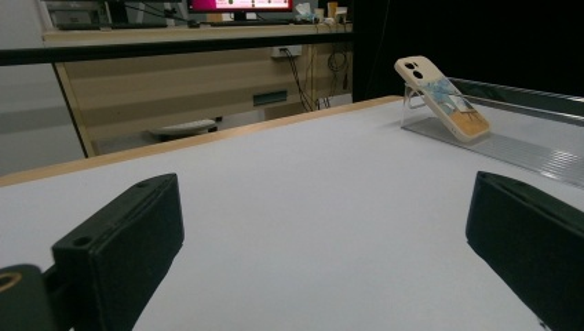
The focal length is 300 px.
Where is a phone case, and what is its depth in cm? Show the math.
Location: (460, 117)
Edge pixels: (406, 58), (479, 137)
Apparent size = sqrt((479 - 406)**2 + (137 - 58)**2) = 108 px
Actual size ~ 16.7 cm
Depth = focal length * actual size / apparent size = 300 * 16.7 / 108 = 46.4 cm
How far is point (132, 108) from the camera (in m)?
1.32
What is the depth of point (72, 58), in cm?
88.1
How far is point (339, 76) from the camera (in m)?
1.85
